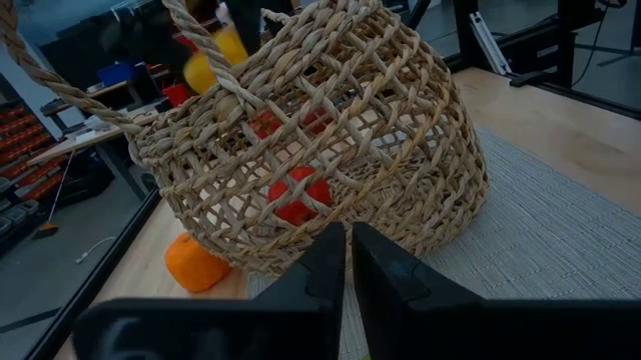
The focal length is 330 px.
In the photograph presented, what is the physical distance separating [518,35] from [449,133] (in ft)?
2.160

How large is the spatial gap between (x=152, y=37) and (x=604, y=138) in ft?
1.619

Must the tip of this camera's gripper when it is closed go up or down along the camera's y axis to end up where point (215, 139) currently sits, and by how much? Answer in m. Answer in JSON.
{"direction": "up", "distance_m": 0.046}

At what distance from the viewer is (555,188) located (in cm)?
32.7

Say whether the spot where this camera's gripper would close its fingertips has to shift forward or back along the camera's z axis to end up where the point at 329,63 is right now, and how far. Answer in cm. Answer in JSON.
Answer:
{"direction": "forward", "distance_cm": 7.3}

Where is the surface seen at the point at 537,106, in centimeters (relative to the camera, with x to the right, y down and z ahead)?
(32.3, -11.6, 48.4)

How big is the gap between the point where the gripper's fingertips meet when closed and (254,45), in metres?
0.232

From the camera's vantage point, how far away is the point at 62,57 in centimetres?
353.0

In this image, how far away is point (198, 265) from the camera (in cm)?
36.3

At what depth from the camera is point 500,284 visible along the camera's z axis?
256mm

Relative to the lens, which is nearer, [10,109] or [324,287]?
[324,287]

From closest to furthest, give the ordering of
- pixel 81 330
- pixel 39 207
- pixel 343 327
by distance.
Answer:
pixel 81 330 → pixel 343 327 → pixel 39 207

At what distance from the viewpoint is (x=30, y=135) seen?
3.542 m

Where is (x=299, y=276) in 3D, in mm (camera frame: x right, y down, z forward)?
(-5, 20, 68)

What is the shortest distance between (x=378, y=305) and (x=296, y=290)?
26 millimetres

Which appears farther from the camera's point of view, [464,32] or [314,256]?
[464,32]

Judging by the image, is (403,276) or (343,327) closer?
(403,276)

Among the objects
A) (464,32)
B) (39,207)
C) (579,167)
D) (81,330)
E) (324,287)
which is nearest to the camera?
(81,330)

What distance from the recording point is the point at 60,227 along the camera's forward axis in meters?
3.177

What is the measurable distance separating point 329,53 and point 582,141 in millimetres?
358

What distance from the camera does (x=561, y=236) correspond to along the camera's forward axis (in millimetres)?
275

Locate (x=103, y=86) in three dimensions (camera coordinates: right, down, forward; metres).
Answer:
(-2.414, -1.070, 3.531)

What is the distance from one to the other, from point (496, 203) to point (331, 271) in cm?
31.9

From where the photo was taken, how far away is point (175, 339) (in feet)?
0.113

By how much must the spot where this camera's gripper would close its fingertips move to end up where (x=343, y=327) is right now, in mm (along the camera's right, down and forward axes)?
(6, 100, 158)

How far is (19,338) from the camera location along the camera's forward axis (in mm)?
1848

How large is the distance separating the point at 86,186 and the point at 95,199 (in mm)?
169
